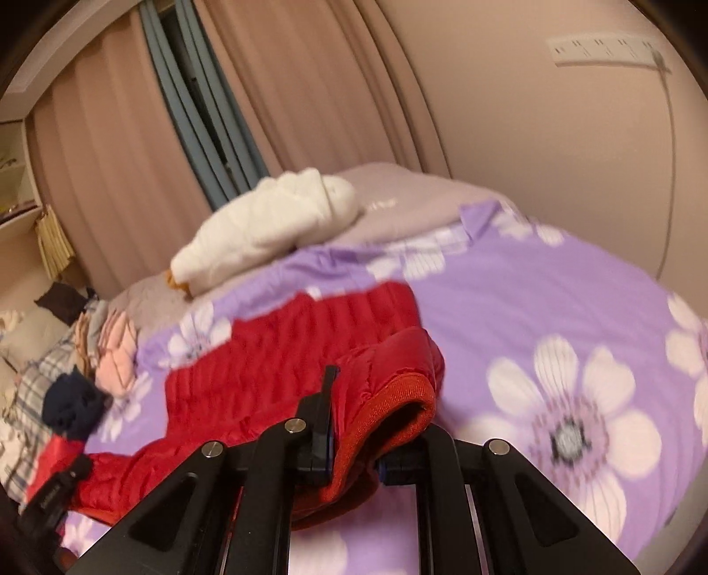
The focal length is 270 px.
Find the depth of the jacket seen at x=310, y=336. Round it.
~43 cm
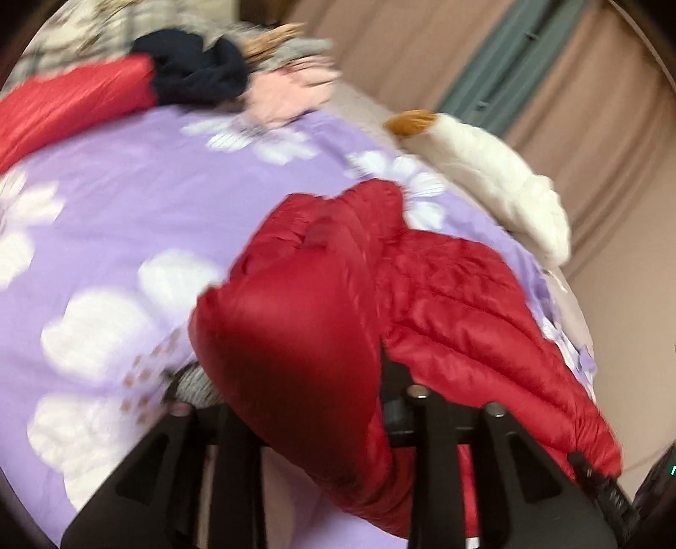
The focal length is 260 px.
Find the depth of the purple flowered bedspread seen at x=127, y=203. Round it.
~19 cm
